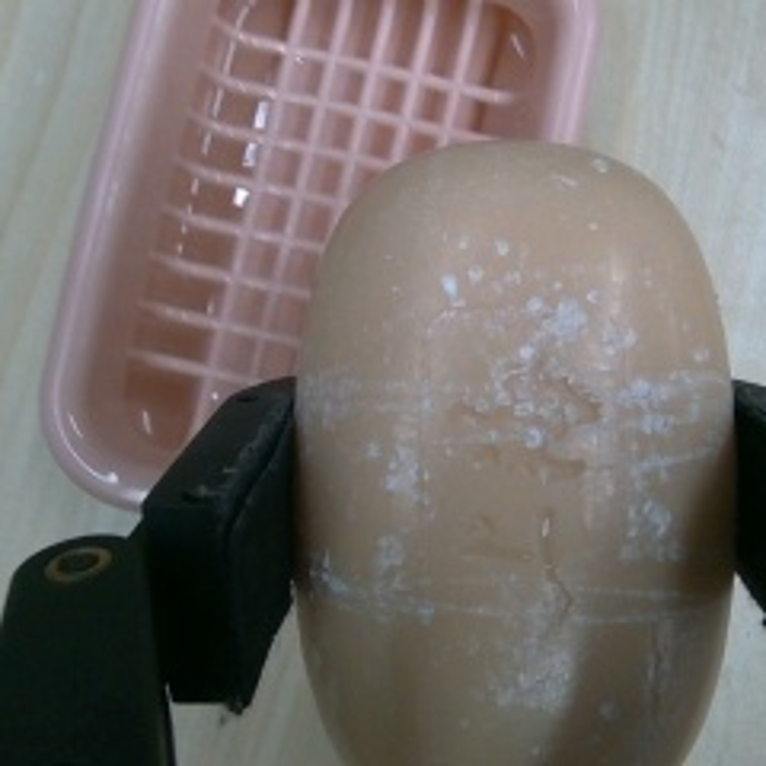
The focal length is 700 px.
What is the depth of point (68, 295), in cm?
12.8
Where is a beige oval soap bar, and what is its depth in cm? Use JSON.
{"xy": [515, 394], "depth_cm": 7.3}
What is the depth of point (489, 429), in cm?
7.3
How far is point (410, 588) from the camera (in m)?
0.073
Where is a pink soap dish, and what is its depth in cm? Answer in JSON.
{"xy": [285, 94], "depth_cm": 14.5}
